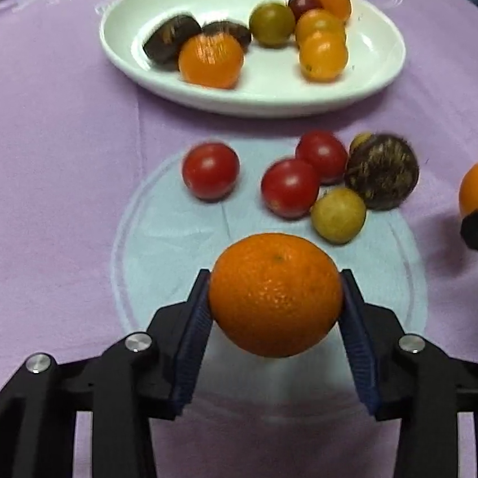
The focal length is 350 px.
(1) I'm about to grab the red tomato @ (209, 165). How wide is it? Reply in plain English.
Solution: Looks like 2.9 cm.
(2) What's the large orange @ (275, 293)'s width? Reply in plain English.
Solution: Just about 4.1 cm.
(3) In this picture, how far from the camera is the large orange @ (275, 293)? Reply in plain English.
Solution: Looks like 9.4 cm.
